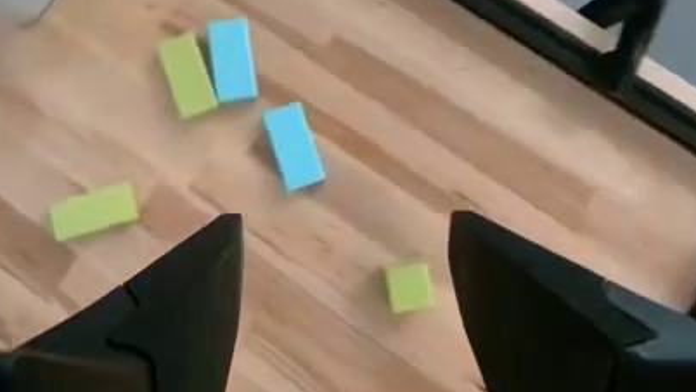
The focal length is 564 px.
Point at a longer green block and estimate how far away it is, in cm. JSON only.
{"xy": [94, 210], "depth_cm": 41.9}
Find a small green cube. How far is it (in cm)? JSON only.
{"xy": [409, 283], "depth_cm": 38.8}
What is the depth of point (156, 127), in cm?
43.6
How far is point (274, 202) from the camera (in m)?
0.43
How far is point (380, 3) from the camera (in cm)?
43.5
